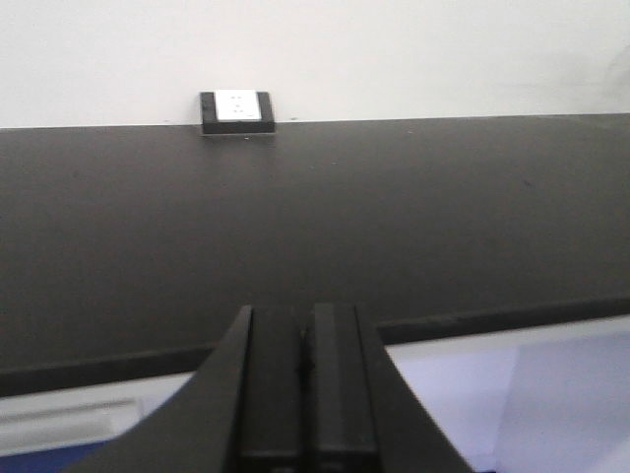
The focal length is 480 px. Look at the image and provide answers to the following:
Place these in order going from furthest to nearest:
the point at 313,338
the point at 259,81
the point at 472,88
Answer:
the point at 472,88 → the point at 259,81 → the point at 313,338

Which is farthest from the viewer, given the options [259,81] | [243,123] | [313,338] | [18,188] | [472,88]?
[472,88]

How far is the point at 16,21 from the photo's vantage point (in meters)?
0.883

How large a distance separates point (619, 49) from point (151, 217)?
46.56 inches

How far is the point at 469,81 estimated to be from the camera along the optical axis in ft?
3.700

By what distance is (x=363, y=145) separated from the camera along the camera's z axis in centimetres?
91.6

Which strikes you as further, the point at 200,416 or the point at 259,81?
the point at 259,81

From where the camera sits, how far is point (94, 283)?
0.453 m

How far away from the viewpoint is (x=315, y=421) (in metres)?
0.080

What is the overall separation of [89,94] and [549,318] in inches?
35.14

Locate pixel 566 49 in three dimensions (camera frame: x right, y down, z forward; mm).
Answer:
(616, -383, 1148)

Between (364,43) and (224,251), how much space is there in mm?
692

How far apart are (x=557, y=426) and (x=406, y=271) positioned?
0.630m

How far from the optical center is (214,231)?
1.845ft

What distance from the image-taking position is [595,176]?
78.3cm

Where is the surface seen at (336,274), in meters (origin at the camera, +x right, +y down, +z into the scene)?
(0.033, 0.060, 0.481)

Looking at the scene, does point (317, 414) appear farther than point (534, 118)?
No

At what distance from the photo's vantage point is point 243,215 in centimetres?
60.4

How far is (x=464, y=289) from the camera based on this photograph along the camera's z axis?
46.8 centimetres

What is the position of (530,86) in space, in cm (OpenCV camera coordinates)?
(54.0, -30.4, 116.8)

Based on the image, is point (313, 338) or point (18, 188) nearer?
point (313, 338)

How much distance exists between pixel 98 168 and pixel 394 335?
1.779 ft

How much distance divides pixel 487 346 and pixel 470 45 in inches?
33.03
